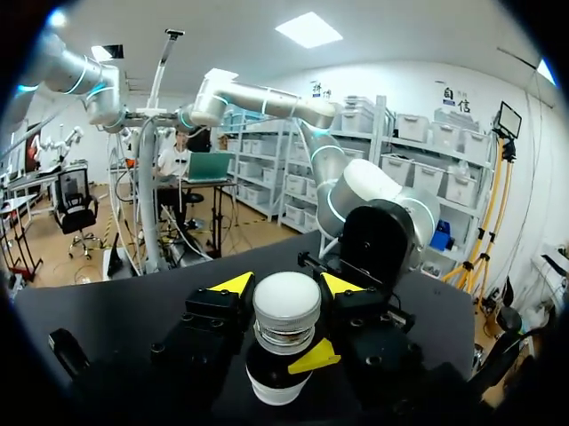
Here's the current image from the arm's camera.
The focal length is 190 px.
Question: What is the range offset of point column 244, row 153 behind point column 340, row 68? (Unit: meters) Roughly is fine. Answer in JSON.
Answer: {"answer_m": 1.0}

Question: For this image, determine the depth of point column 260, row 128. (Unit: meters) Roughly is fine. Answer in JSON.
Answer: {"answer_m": 2.9}

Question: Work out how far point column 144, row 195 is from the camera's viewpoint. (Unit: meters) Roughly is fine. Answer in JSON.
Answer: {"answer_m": 0.8}

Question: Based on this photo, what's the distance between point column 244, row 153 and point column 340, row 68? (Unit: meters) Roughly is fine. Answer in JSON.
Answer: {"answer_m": 2.1}

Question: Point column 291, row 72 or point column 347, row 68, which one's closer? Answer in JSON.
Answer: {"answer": "point column 347, row 68"}

